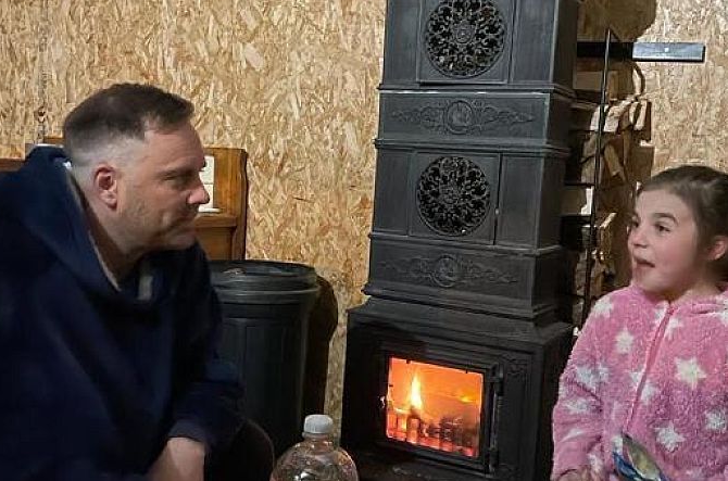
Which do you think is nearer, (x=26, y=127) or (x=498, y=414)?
(x=498, y=414)

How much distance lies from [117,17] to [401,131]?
1.57 m

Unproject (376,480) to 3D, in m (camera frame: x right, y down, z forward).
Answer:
(0.04, 0.69, 2.51)

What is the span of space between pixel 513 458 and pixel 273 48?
1683 mm

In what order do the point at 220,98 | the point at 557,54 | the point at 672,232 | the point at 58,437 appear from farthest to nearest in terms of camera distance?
the point at 220,98 → the point at 557,54 → the point at 672,232 → the point at 58,437

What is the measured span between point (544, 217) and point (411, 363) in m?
0.57

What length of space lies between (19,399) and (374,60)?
1.94 m

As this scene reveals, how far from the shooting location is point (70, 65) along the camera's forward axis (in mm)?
3665

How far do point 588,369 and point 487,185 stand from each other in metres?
0.73

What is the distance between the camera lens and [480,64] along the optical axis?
2405 mm

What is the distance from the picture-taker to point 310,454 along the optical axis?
245 centimetres

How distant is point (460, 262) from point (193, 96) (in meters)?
1.43

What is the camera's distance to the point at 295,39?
313 centimetres

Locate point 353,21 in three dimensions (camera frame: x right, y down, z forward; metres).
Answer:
(-0.04, -0.76, 3.02)

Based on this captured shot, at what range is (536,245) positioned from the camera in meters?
2.37

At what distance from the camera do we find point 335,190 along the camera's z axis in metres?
3.09

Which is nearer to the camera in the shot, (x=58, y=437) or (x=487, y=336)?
(x=58, y=437)

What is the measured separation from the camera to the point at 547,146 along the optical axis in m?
2.33

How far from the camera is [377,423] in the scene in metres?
2.60

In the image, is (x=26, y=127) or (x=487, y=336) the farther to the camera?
(x=26, y=127)

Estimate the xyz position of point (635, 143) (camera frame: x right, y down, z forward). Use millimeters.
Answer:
(832, -297, 2681)

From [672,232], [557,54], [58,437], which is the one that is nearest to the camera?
[58,437]

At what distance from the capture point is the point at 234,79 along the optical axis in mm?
3261
